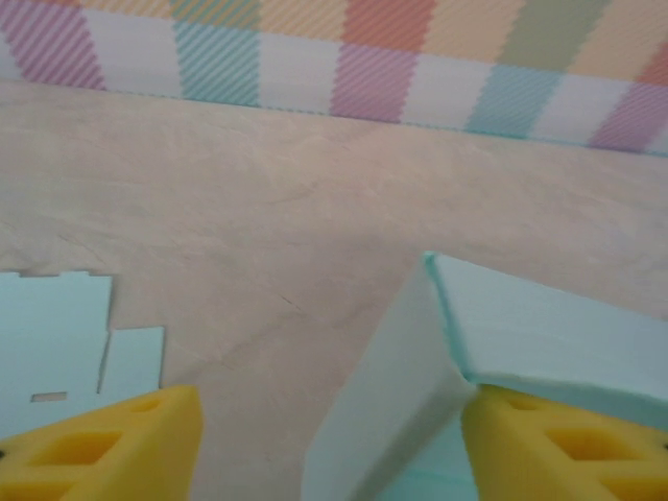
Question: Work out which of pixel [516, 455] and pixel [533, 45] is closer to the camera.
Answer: Pixel [516, 455].

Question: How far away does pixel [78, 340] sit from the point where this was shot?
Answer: About 11.0 inches.

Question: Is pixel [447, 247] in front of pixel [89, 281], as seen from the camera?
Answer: No.

